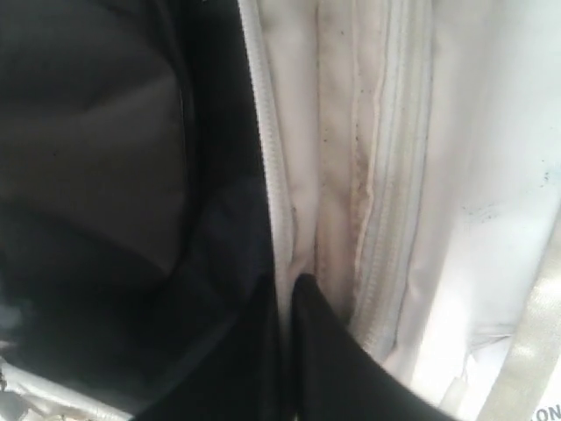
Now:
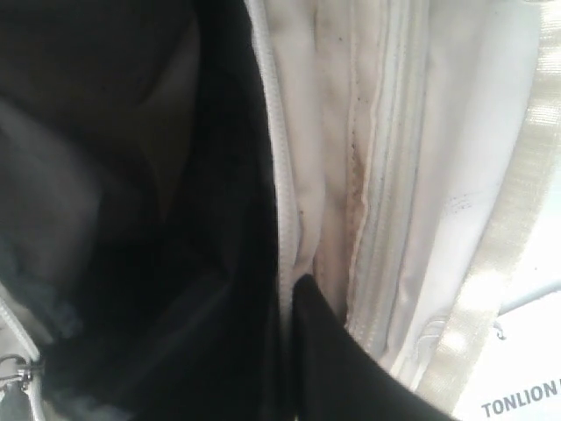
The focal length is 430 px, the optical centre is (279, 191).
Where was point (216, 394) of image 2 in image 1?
on the gripper
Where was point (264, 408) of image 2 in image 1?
on the gripper
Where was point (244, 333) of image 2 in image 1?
on the gripper
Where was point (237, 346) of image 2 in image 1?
on the gripper
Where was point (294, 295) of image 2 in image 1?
on the gripper
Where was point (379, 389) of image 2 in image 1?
on the gripper
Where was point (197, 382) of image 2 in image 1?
on the gripper
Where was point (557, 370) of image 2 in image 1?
out of view
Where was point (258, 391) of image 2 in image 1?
on the gripper
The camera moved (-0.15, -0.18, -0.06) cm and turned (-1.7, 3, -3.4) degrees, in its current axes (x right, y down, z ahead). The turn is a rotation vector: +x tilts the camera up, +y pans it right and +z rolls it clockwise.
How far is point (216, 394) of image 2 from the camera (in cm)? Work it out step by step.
Same point in image 1: it moves with the camera, so can't triangulate
Depth by eye ≈ 6.6 cm
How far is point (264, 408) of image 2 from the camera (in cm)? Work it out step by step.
Same point in image 1: it moves with the camera, so can't triangulate
Depth by eye ≈ 6.3 cm
